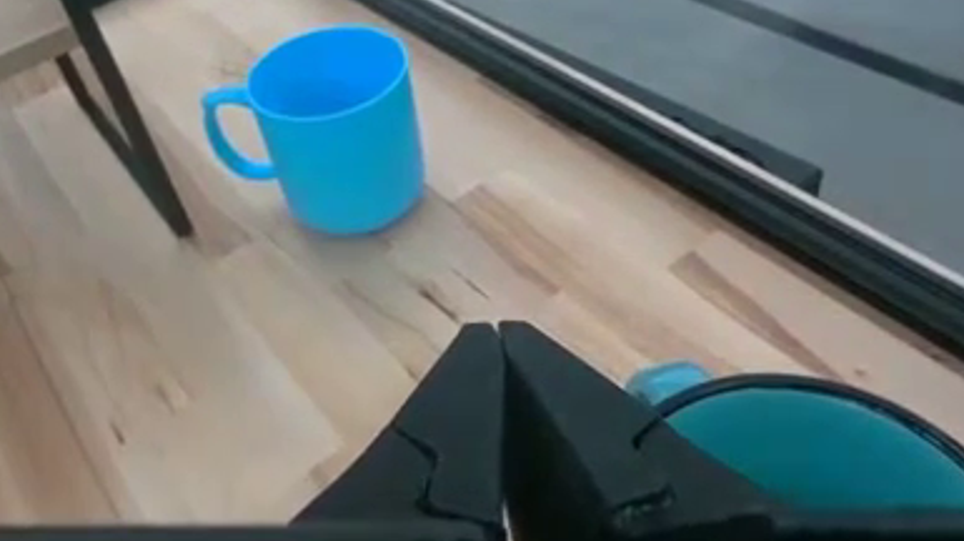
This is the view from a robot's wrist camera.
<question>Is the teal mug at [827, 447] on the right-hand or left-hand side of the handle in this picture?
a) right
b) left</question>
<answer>a) right</answer>
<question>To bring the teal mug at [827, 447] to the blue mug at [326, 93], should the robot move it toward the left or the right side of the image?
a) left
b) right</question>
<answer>a) left</answer>
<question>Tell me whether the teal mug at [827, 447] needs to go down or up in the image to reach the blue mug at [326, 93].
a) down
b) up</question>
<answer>b) up</answer>
